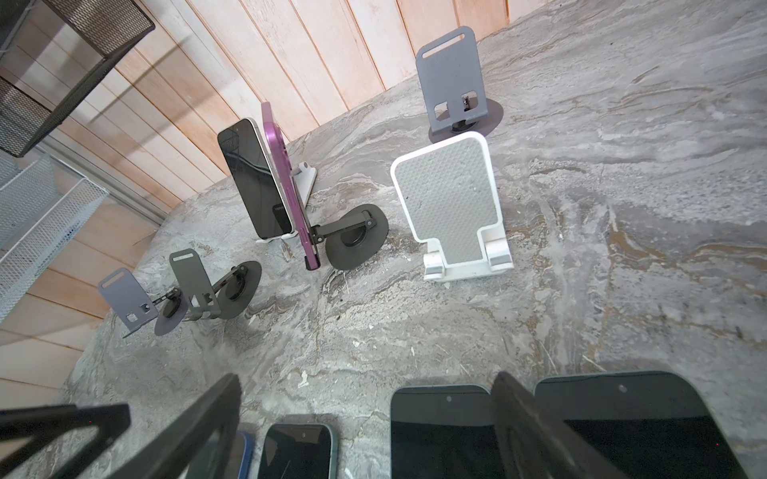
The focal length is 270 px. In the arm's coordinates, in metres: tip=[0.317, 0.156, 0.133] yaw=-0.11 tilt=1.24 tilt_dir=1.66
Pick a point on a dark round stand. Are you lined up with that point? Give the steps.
Dark round stand: pixel (356, 236)
Spot straight below the gripper: (451, 428)
Error right in the image ≈ -0.070 m
Error up in the image ≈ 0.177 m
Image right, in the arm's axes = (cos(yaw), sin(yaw)) = (cos(-0.11), sin(-0.11)) = (0.994, -0.110)
Image up, in the arm's axes = (-sin(yaw), cos(yaw)) = (0.110, 0.994)
Move = error right · image right + error up · image up = -0.070 · (0.994, -0.110) + 0.177 · (0.110, 0.994) = (-0.050, 0.184) m
Target = tip + move = (0.317, 0.156) + (-0.050, 0.184) = (0.267, 0.340) m
Length of the move = √((-0.050)² + 0.184²) = 0.191 m
Lined up (within 0.02 m)? 0.191 ≥ 0.02, so no
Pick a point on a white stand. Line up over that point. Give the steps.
White stand: pixel (305, 178)
Spot straight below the gripper: (451, 428)
Error right in the image ≈ -0.162 m
Error up in the image ≈ 0.325 m
Image right, in the arm's axes = (cos(yaw), sin(yaw)) = (cos(-0.11), sin(-0.11)) = (0.994, -0.110)
Image up, in the arm's axes = (-sin(yaw), cos(yaw)) = (0.110, 0.994)
Move = error right · image right + error up · image up = -0.162 · (0.994, -0.110) + 0.325 · (0.110, 0.994) = (-0.125, 0.341) m
Target = tip + move = (0.317, 0.156) + (-0.125, 0.341) = (0.192, 0.497) m
Length of the move = √((-0.125)² + 0.341²) = 0.363 m
Lined up before moving (within 0.02 m)? 0.363 ≥ 0.02, so no
